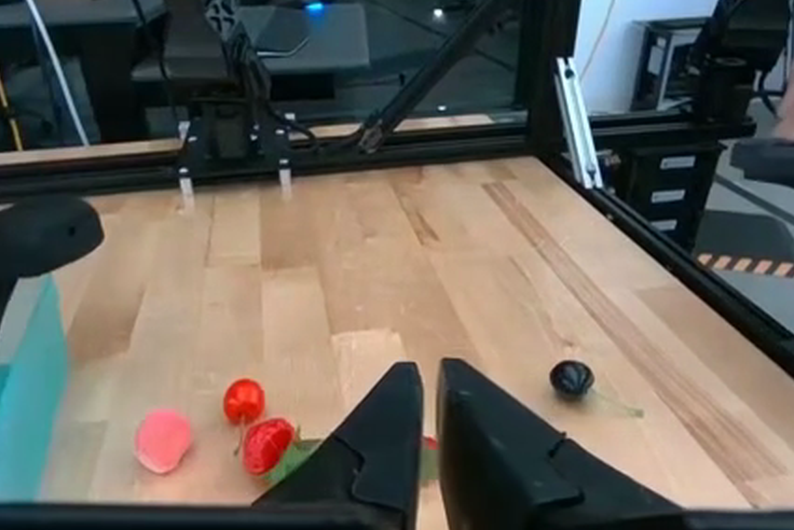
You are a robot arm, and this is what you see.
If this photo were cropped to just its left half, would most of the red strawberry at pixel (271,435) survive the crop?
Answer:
yes
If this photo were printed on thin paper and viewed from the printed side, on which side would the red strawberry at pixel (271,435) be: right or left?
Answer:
left
